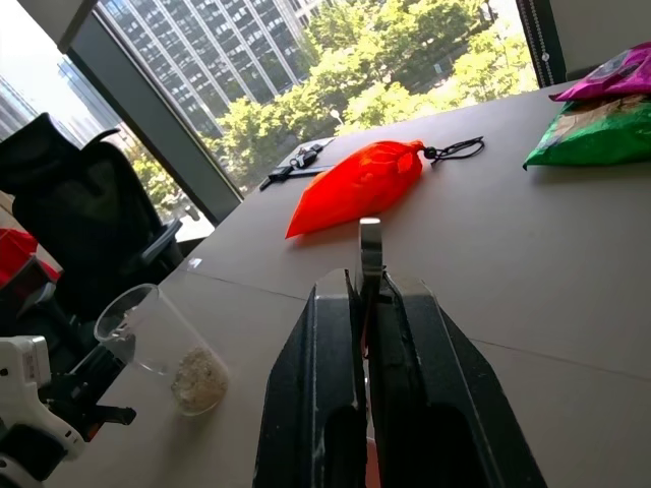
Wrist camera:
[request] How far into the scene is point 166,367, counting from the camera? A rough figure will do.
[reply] 36 centimetres
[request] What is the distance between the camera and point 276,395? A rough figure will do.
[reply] 6 centimetres
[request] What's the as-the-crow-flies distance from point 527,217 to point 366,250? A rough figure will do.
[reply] 34 centimetres
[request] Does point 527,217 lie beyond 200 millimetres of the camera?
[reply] yes
